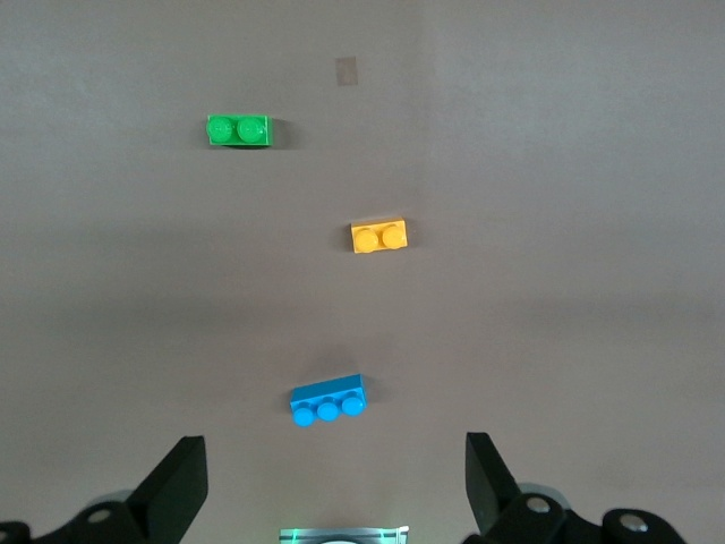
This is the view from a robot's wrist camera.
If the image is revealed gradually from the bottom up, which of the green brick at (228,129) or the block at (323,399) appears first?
the block

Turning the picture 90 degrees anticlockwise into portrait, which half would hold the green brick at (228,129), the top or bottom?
bottom

